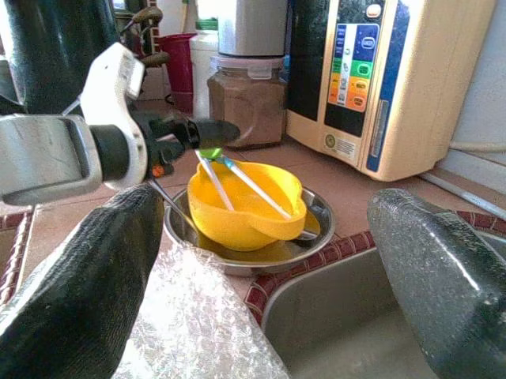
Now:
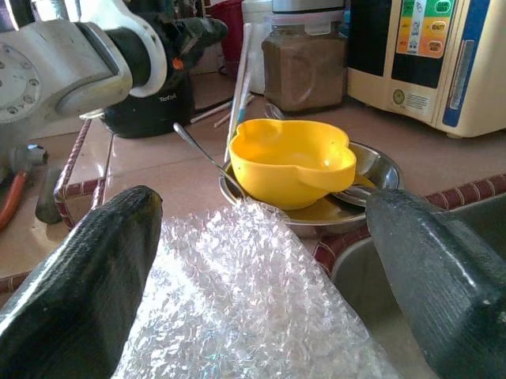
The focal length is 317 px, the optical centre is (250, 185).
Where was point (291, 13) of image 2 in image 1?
[235, 56]
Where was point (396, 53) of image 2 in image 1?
[328, 103]
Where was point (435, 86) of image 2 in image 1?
[359, 135]
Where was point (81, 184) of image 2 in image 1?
[3, 217]
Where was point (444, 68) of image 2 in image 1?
[366, 121]
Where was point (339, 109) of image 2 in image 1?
[279, 146]
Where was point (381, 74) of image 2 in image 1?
[315, 119]
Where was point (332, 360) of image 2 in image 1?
out of view
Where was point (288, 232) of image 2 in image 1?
[221, 278]
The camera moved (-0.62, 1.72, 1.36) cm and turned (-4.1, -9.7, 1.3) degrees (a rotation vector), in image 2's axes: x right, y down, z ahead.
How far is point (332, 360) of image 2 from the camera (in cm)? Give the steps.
In image 1: out of view, so can't triangulate
Estimated depth ≈ 13.5 cm
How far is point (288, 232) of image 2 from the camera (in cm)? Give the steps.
In image 1: (221, 278)
Lens distortion: small
With the camera's turn undone = (221, 278) rotated by (4.1, 9.7, -1.3) degrees = (277, 254)
Shift in y = 254 − 232 = 22 px
Pixels from centre = 254 − 185 = 69 px
Depth = (focal length × move down − pixels from centre × move ahead) ÷ shift = (317 × 1.72 − 69 × 1.36) ÷ 22 = (545.24 − 93.84) ÷ 22 = 451.4 ÷ 22 = 20.5 cm
